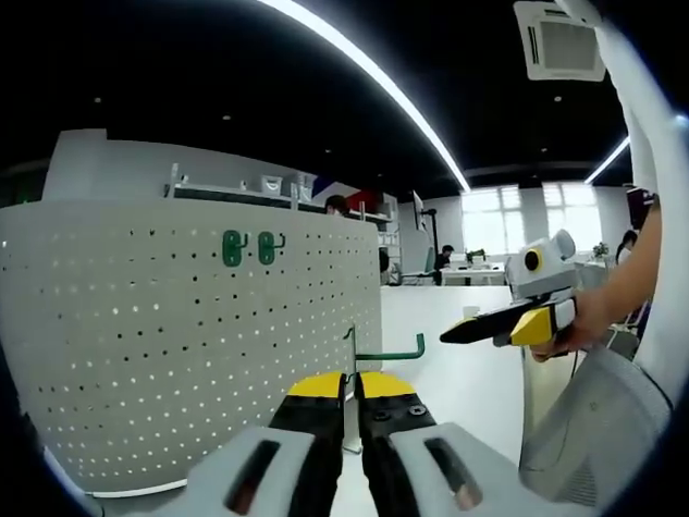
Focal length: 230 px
**Question:** How do pixel <439, 110> and pixel <272, 172> compare, which is closer to the camera?
**Answer:** pixel <439, 110>

**Question:** How do pixel <386, 81> and pixel <435, 318> compare, which is closer to the camera?
**Answer:** pixel <435, 318>

**Question:** How do pixel <319, 259> and pixel <295, 422> compare, which is closer to the camera?
**Answer:** pixel <295, 422>

**Question:** What depth does the camera see pixel <401, 216> at? Measure in m. Leave out the unit.
**Answer:** 5.59

**Question:** I'm wondering how far pixel <295, 422> is from pixel <435, 318>. Measure in m. Leave out the unit.
**Answer:** 1.04

